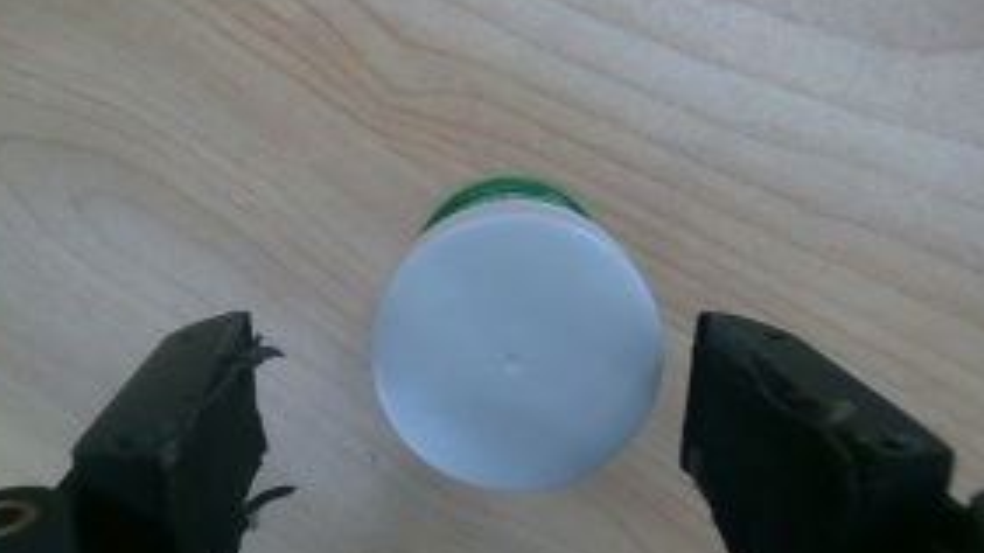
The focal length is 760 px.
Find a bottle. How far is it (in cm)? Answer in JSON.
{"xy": [516, 344], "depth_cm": 10.4}
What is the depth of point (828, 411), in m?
0.07
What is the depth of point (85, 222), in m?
0.16
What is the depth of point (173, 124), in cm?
15.4
